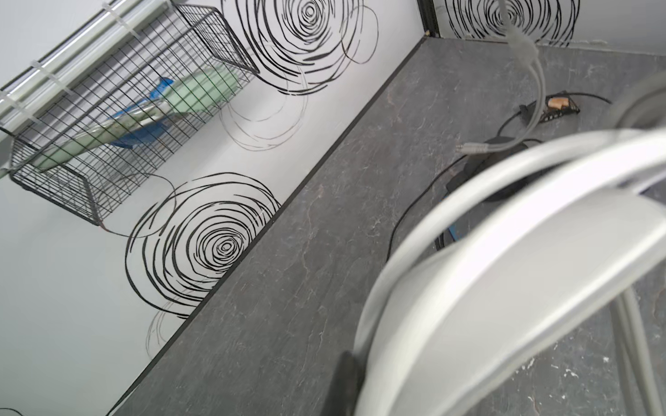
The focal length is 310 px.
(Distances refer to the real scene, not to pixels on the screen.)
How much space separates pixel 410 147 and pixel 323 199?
0.213 m

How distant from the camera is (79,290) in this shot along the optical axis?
0.589 meters

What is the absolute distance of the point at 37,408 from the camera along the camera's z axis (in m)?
0.624

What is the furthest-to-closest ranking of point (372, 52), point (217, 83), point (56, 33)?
point (372, 52), point (56, 33), point (217, 83)

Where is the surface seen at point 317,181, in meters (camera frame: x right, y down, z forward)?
(-0.033, -0.057, 0.710)

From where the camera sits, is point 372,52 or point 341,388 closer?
point 341,388

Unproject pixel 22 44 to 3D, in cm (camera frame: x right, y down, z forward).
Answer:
(-38.8, -19.4, 41.9)

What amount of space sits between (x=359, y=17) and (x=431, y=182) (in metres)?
0.416

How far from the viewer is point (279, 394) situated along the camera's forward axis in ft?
1.657

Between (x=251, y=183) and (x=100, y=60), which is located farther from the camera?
(x=251, y=183)

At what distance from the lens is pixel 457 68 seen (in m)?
0.672

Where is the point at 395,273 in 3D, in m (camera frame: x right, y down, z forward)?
(0.016, 0.015, 0.076)

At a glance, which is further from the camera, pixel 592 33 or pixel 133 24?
pixel 592 33

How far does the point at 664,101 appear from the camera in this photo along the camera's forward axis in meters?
0.055

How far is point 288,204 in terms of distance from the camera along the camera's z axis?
2.439 ft

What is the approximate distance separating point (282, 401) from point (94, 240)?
407mm

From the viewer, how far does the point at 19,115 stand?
0.420 meters

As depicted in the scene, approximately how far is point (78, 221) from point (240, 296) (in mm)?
290

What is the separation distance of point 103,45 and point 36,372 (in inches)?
21.04

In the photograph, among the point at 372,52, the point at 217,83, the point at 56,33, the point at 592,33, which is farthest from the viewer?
the point at 372,52

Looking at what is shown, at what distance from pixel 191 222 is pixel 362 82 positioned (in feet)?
1.635

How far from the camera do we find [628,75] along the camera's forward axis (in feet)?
1.518

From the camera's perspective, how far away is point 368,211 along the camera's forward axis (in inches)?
23.37
